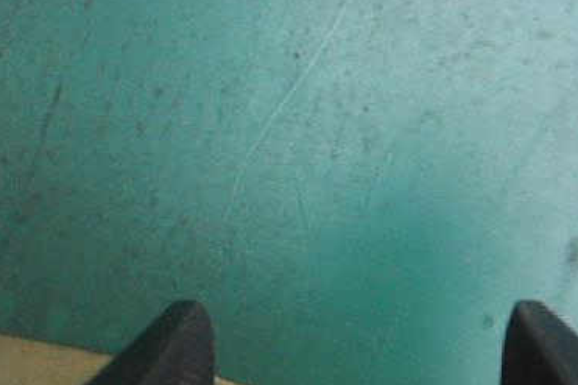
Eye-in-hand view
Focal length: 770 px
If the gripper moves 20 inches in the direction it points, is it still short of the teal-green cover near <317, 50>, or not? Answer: no
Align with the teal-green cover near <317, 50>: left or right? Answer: Left, judging by the image.
